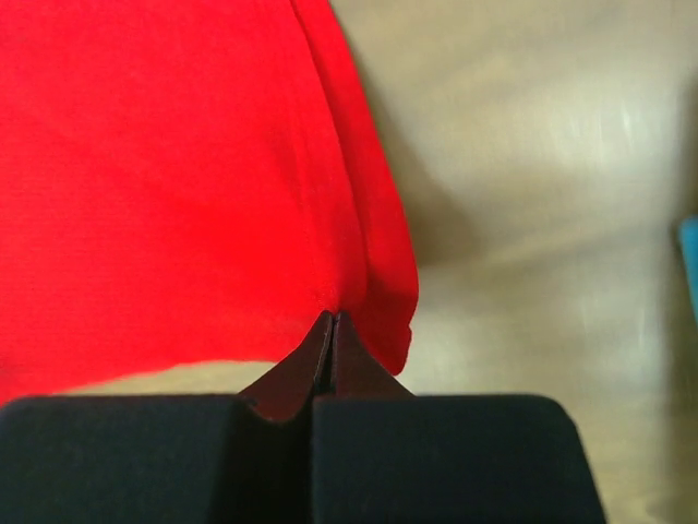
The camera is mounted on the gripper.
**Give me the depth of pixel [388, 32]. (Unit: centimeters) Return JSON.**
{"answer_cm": 20.3}

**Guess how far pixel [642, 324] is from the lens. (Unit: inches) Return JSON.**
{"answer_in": 7.2}

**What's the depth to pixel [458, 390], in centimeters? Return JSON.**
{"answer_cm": 21.9}

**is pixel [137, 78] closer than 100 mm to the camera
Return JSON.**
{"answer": false}

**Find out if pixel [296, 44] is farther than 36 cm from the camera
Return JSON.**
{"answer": false}

